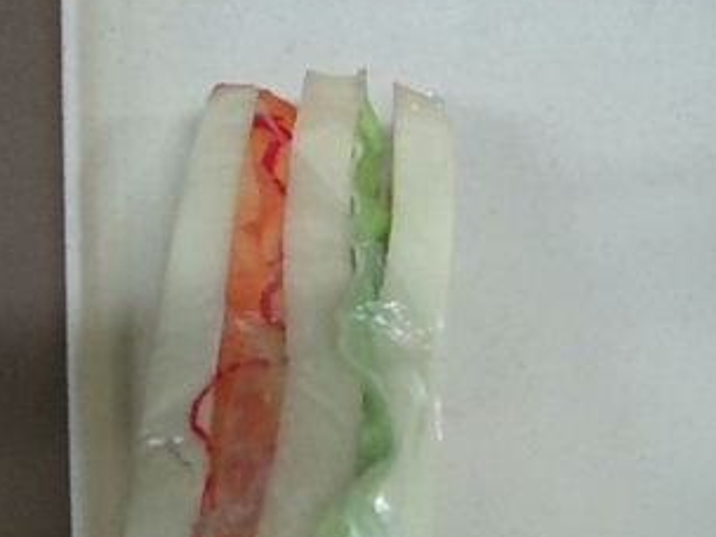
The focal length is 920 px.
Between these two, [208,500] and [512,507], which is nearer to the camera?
[208,500]

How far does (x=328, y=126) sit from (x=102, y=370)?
0.256 ft

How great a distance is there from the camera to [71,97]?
203 mm

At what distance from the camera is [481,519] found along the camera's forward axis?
0.22 metres

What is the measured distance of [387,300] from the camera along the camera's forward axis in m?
0.16

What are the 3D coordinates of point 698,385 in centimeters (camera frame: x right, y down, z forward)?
(8.6, 2.9, 22.4)

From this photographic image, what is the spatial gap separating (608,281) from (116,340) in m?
0.12

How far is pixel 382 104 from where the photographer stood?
0.706 ft

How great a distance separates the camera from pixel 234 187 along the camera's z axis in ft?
0.58

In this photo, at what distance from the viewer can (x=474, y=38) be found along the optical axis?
8.50 inches

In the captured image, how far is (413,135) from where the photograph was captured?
0.19 m

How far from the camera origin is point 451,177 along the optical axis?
18.1 cm

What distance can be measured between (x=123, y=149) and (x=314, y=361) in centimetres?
8.5

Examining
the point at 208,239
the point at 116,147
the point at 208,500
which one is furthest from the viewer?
the point at 116,147

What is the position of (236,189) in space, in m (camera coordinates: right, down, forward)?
(-0.023, -0.015, 0.176)

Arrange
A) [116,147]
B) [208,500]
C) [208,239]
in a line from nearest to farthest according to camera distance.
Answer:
[208,500], [208,239], [116,147]

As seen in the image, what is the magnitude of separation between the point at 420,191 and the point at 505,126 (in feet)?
0.17

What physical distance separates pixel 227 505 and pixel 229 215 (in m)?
0.06

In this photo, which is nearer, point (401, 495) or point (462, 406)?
point (401, 495)

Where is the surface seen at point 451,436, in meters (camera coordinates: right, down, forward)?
(0.023, 0.041, 0.220)

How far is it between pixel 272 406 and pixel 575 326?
0.10m

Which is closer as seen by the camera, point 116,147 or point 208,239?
point 208,239

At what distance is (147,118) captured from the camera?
211 mm
